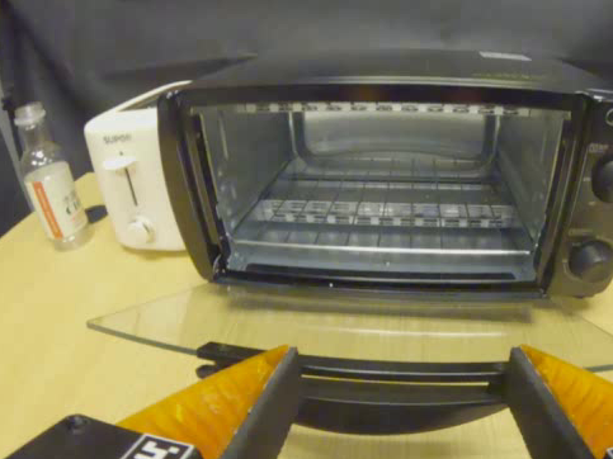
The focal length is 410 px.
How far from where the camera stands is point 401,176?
432 mm

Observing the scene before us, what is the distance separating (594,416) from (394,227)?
0.913 feet

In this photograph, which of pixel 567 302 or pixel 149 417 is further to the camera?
pixel 567 302

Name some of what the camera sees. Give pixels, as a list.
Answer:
- worktop (6,356)
- wire rack (381,223)
- glass door (369,331)

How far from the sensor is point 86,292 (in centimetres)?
38.1

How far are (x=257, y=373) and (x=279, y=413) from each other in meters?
0.02

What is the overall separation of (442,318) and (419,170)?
21.2cm

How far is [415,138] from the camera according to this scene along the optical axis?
45.5 cm

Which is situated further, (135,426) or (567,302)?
(567,302)

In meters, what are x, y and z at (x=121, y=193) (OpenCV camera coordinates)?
(-0.190, -0.036, 0.379)

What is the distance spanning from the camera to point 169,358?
0.30m

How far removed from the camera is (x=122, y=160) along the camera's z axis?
355mm

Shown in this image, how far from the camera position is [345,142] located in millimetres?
477

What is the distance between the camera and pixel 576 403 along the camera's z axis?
0.09 meters

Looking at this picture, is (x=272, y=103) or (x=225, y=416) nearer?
(x=225, y=416)

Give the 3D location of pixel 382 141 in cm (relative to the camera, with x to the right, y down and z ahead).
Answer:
(8.8, -11.9, 46.7)

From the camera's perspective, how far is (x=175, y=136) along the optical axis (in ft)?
0.88

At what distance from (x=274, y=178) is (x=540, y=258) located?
274 mm
